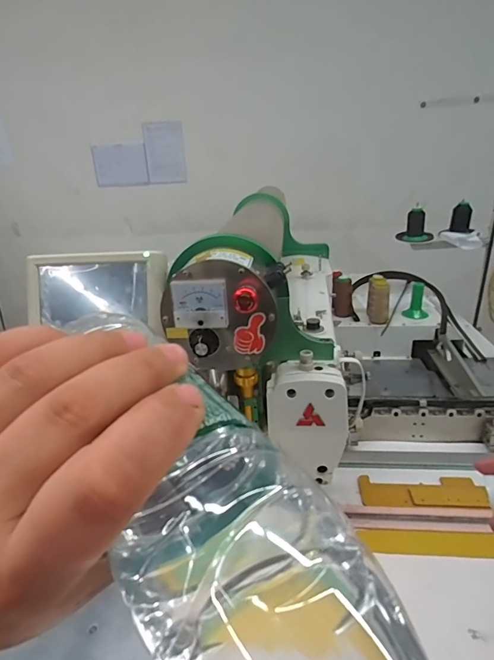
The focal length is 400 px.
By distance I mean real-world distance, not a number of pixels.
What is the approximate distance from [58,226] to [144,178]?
1.970ft

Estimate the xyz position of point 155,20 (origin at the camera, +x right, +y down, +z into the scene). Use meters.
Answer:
(-0.427, -1.438, 1.863)

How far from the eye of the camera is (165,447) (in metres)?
0.112

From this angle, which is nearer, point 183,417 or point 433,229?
point 183,417

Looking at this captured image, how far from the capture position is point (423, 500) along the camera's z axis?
0.630 meters

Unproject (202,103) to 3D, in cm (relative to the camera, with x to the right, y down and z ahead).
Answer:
(-22.5, -115.1, 204.0)

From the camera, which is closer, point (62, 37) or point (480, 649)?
point (480, 649)

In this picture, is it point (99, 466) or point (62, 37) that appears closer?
point (99, 466)

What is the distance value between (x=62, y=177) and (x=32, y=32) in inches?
25.61

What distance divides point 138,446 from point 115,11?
7.786ft

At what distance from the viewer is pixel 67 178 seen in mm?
2236

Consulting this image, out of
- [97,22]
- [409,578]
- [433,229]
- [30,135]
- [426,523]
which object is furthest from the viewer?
[30,135]

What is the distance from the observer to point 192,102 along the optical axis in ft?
6.686

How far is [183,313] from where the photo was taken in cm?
47.2

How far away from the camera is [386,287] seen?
1.044 m

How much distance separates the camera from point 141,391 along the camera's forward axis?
13.3 cm

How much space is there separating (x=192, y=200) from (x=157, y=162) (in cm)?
27.0

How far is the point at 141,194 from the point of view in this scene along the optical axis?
7.448 feet

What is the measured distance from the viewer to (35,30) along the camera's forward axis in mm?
1867

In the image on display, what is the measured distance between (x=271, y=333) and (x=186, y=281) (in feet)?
0.384

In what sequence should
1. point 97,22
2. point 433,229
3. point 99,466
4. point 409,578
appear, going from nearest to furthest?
1. point 99,466
2. point 409,578
3. point 433,229
4. point 97,22

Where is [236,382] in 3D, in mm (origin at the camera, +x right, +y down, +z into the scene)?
(-15, 72, 554)

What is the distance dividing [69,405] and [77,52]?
7.849 feet
